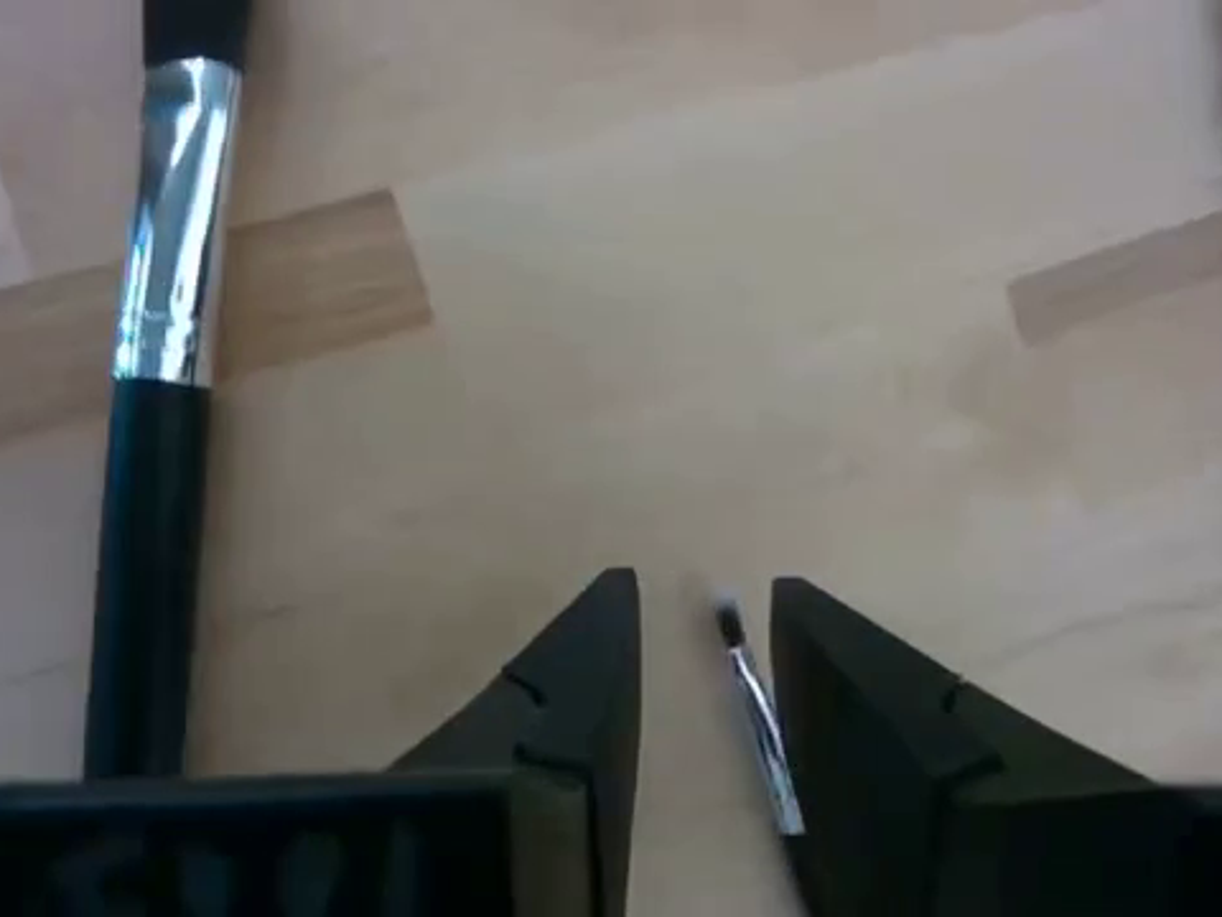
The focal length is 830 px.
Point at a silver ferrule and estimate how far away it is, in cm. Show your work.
Location: (189, 103)
Edge pixels: (160, 380), (193, 60)
Size in the image = sqrt((193 - 160)^2 + (380 - 60)^2) = 322 px
Real size ≈ 4.9 cm
Depth = focal length * real size / size in the image = 830 * 4.9 / 322 = 12.6 cm
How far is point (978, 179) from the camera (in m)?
0.152
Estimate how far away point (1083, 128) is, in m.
0.156
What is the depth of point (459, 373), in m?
0.135
